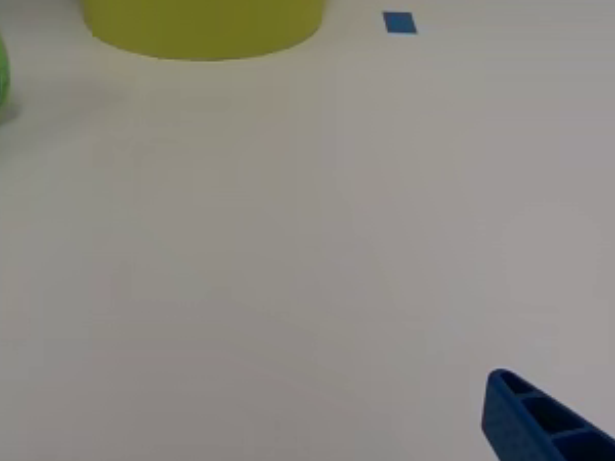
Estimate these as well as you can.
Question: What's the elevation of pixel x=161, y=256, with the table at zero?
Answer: 0.0 inches

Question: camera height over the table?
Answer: 7.5 inches

